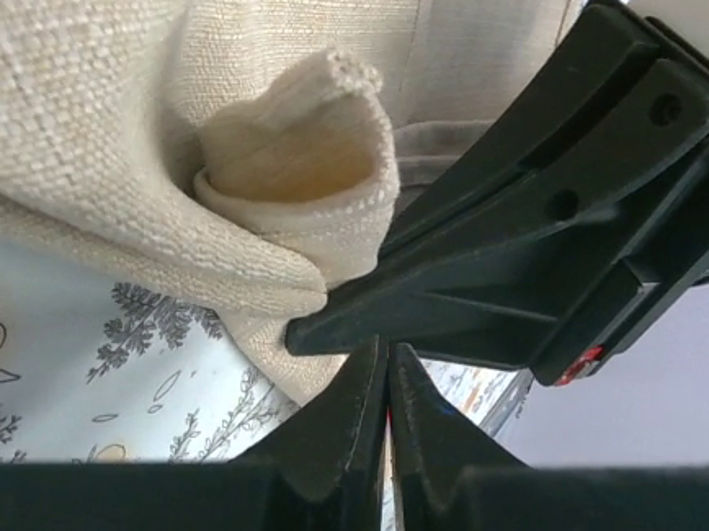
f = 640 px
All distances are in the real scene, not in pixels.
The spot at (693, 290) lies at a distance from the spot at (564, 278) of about 49.7 cm.
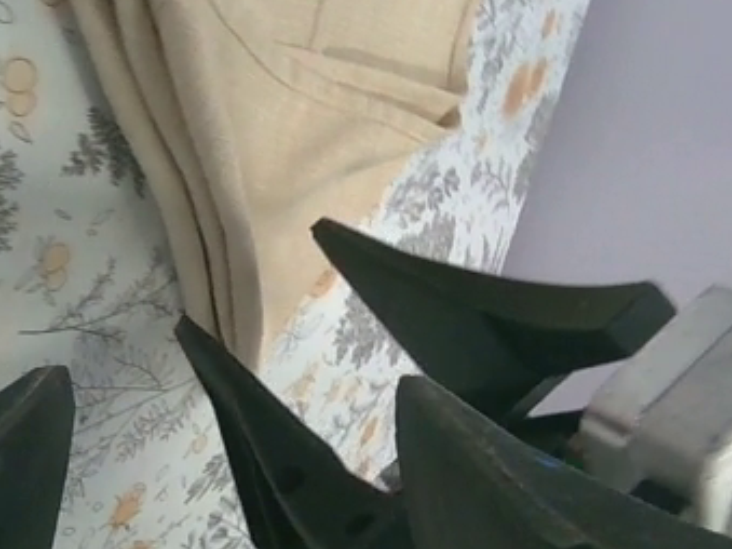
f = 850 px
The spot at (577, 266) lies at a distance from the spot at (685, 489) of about 60.3 cm.
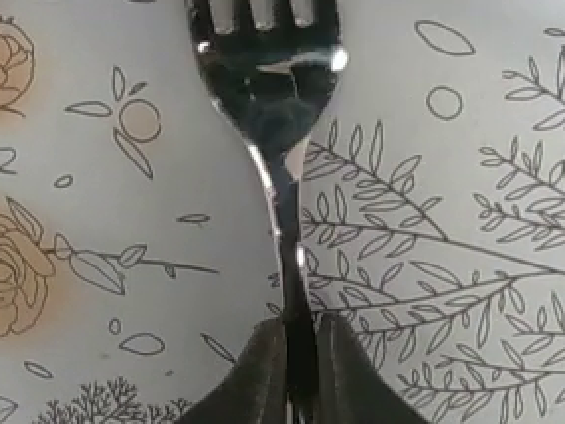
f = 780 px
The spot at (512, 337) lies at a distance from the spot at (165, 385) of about 6.9 cm.
